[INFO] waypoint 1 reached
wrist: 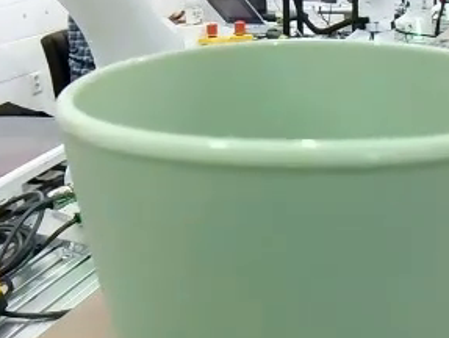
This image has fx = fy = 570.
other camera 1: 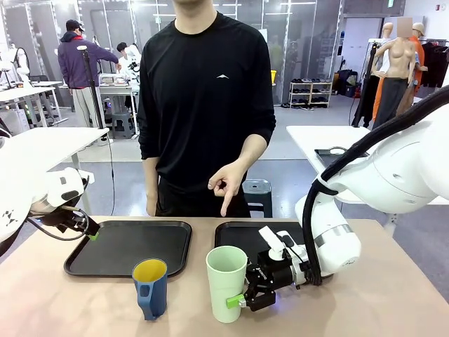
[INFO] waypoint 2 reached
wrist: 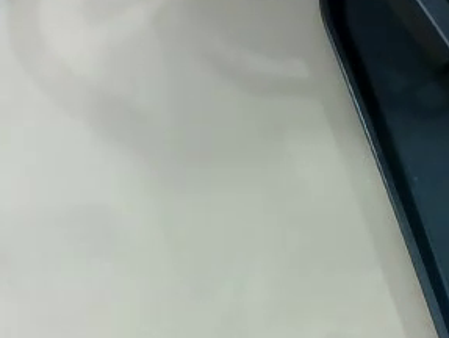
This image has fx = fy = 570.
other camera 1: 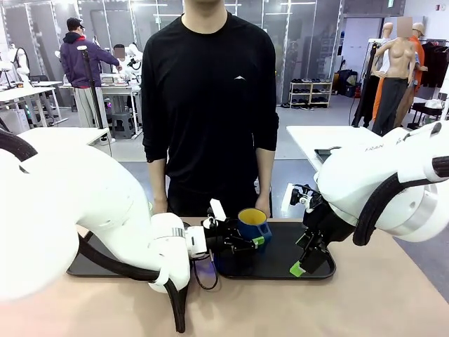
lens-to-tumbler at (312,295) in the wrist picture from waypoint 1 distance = 60 millimetres
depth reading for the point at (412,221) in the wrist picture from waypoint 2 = 266 millimetres
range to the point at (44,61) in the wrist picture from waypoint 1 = 3032 millimetres
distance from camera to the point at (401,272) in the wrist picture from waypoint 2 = 267 millimetres
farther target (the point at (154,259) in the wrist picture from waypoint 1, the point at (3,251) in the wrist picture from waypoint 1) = the point at (3,251) in the wrist picture from waypoint 1
